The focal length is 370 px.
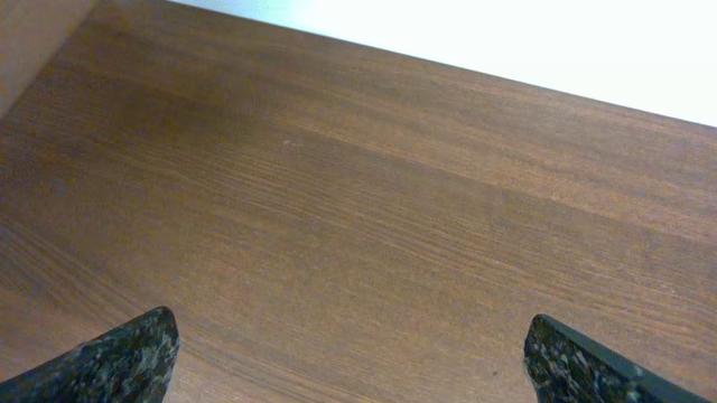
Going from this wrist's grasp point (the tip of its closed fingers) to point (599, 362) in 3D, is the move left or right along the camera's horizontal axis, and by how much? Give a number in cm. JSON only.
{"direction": "right", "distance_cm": 4.8}

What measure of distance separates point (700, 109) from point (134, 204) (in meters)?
0.65

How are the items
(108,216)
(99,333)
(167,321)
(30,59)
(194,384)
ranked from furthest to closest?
1. (30,59)
2. (108,216)
3. (99,333)
4. (194,384)
5. (167,321)

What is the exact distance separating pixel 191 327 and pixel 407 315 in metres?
0.21

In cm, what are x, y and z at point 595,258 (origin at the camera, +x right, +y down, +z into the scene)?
(23.9, 5.6, 36.5)

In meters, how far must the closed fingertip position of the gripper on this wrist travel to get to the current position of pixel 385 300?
0.27

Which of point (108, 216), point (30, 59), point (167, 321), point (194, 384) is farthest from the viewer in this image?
point (30, 59)

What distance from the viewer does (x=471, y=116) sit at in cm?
43.5

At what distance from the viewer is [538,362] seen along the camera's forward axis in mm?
91

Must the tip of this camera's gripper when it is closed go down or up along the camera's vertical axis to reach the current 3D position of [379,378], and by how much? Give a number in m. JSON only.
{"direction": "down", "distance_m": 0.128}

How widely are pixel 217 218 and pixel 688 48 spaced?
1.659 feet

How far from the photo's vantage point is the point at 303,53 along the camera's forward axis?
487 millimetres

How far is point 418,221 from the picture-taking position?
0.39 metres

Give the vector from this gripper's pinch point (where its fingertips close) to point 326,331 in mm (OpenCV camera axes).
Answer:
(-31, 91, 256)

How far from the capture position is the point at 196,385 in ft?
1.11

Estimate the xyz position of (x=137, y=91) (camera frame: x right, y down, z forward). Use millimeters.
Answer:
(-295, -148, 478)

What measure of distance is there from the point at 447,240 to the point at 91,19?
0.60 meters

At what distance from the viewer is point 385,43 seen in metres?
0.47

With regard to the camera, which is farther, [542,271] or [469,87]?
[469,87]

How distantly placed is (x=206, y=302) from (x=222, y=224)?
84mm

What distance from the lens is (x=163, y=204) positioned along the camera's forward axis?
413mm

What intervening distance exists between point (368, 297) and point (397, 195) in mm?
114

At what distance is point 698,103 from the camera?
39.5cm

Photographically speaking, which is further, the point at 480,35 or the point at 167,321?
the point at 480,35

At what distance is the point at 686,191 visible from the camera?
385mm

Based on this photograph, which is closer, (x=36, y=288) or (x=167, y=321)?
(x=167, y=321)

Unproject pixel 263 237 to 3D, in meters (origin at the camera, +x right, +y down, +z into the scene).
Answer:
(-0.103, 0.038, 0.391)
